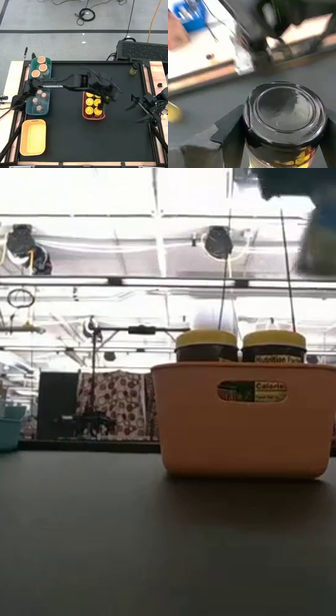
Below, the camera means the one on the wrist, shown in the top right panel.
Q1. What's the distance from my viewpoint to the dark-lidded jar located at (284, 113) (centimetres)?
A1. The depth is 8.4cm.

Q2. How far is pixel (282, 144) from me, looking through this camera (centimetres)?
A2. It's about 7.4cm away.

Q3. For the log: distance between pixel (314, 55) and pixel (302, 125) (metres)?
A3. Looks like 0.403m.

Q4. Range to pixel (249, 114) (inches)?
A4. I'd say 3.4in.

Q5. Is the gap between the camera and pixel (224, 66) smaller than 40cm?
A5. no

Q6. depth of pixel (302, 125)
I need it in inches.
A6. It's 3.1in away.

